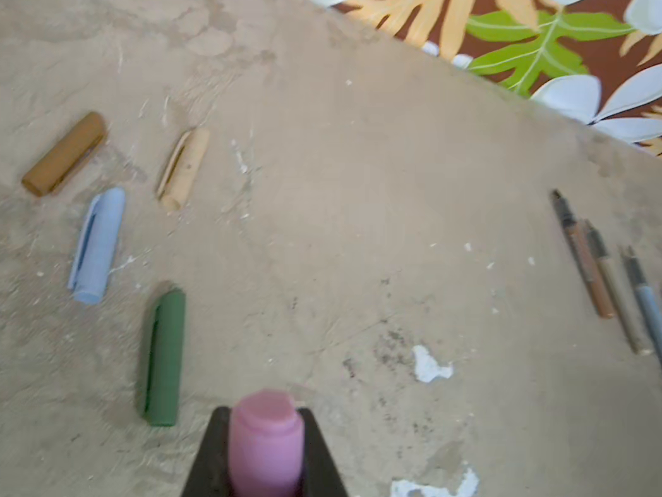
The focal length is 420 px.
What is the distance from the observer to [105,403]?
0.600 feet

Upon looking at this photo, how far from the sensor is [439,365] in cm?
29.6

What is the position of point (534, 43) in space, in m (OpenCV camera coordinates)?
(0.237, -0.230, 0.528)

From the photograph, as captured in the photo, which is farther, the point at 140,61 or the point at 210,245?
the point at 140,61

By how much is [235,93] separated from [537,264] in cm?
28.7

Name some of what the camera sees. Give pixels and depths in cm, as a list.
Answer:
- light blue cap (98, 245): 19.5 cm
- green cap (164, 357): 19.4 cm
- pink cap (264, 450): 7.7 cm

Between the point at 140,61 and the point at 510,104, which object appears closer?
the point at 140,61

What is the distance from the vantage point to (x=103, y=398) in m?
0.183

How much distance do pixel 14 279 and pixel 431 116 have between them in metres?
0.370

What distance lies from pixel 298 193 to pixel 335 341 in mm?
94

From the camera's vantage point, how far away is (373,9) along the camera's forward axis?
1.531 feet

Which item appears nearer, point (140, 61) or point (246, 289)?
point (246, 289)

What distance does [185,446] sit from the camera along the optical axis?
195mm

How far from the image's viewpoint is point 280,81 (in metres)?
0.332

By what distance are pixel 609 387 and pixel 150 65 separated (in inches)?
16.11

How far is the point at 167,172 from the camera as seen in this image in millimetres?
238

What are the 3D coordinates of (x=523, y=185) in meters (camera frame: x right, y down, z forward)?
(0.185, -0.061, 0.451)

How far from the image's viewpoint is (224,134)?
0.279 meters
